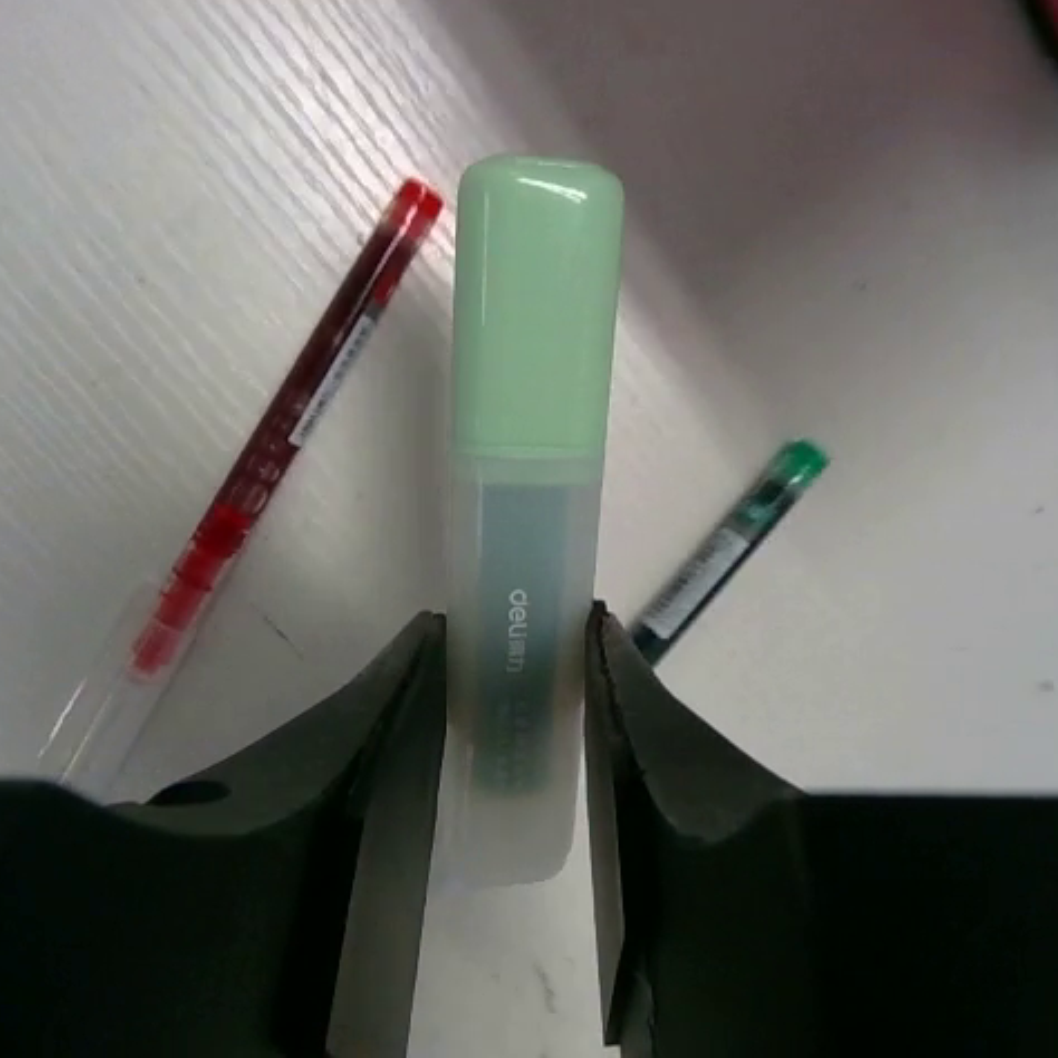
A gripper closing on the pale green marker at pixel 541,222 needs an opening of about 2 cm.
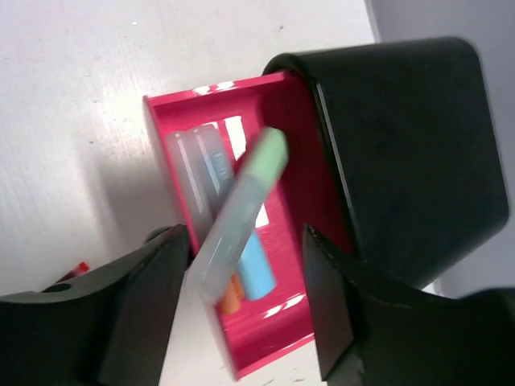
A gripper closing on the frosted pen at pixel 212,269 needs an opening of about 2 cm.
